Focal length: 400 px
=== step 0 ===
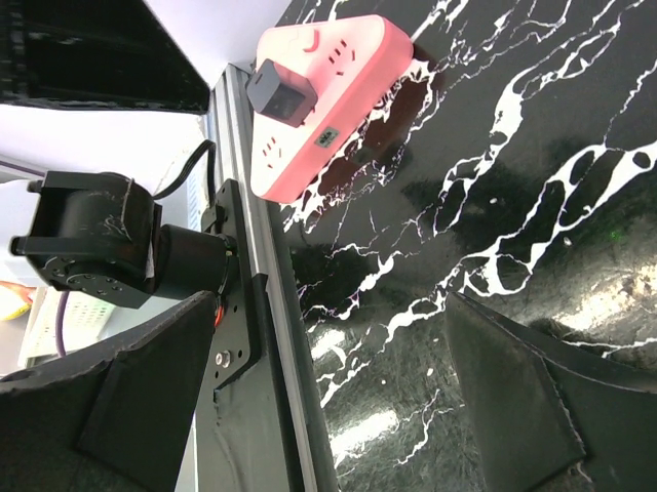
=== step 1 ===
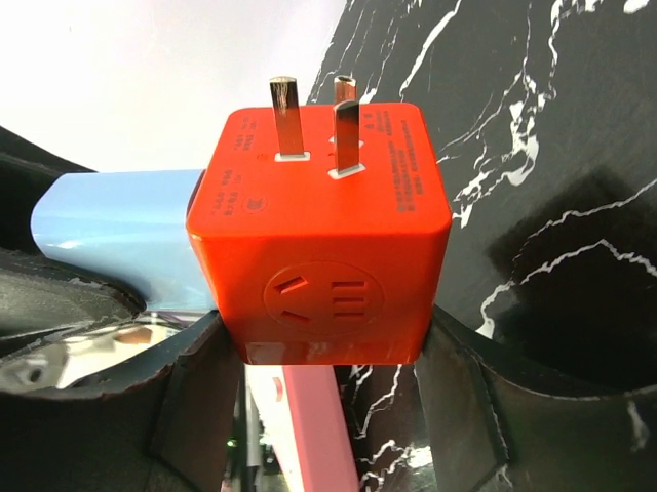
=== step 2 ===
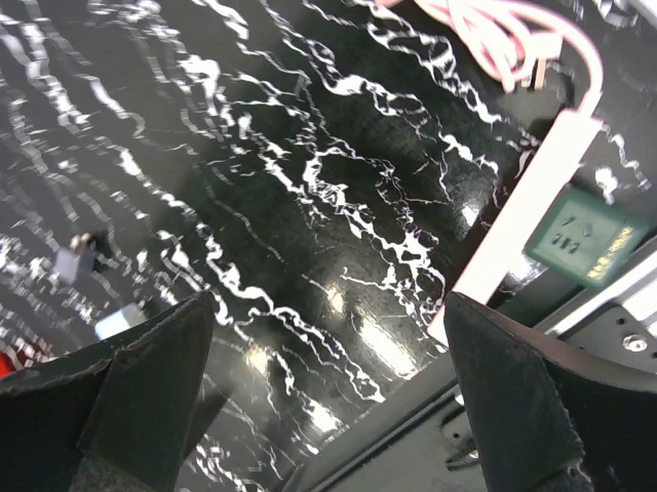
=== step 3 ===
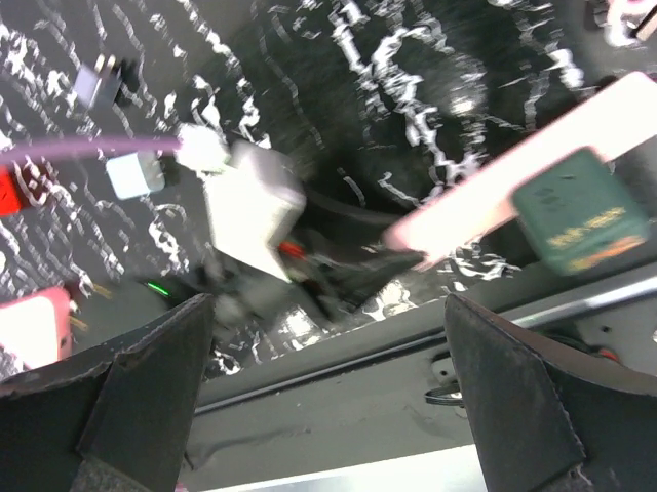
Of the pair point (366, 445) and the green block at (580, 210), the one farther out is point (366, 445).
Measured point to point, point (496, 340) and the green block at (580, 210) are 6.5 in apart.
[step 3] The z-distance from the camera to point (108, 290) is 20.5 in.
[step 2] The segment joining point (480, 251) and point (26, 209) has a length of 19.5 in.
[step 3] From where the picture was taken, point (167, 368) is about 4.2 in away.
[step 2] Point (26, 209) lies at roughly 18.1 in from the camera.
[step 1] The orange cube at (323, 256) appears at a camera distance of 3.5 in.
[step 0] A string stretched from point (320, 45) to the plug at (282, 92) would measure 2.0 in.
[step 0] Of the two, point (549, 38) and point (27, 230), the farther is point (27, 230).
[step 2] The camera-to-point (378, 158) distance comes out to 14.0 in.
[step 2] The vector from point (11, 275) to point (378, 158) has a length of 18.5 in.
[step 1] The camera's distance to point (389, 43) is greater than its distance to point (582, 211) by 4.9 in.
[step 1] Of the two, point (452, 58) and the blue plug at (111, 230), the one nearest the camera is the blue plug at (111, 230).
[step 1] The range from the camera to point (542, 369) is 3.1 in.
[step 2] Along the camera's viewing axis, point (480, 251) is 12.3 in out.
